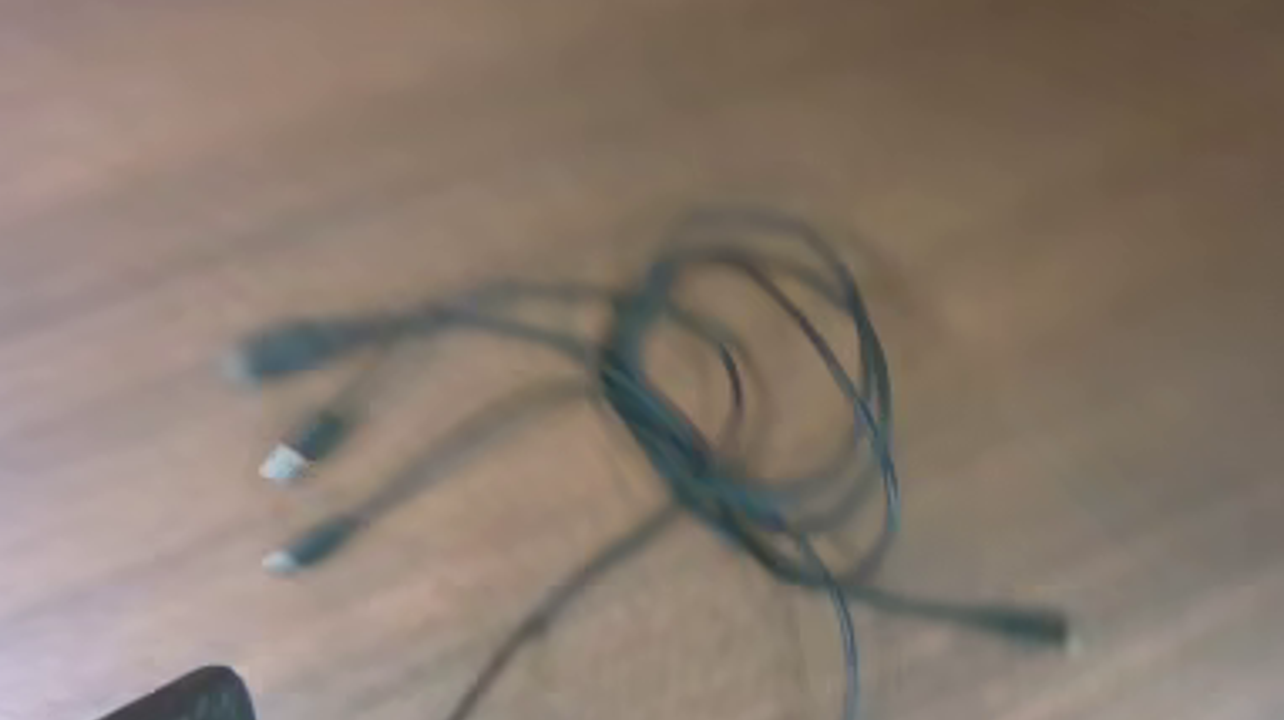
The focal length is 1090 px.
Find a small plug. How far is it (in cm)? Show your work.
Pixel: (317, 435)
Opposite edges: (267, 480), (343, 414)
Span in the image = √((343 − 267)² + (480 − 414)²) = 101 px
True span ≈ 3.4 cm
Depth = focal length × true span ÷ span in the image = 1090 × 3.4 ÷ 101 = 36.7 cm
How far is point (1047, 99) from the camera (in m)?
0.47
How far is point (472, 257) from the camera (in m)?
0.42
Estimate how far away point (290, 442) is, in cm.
38.6
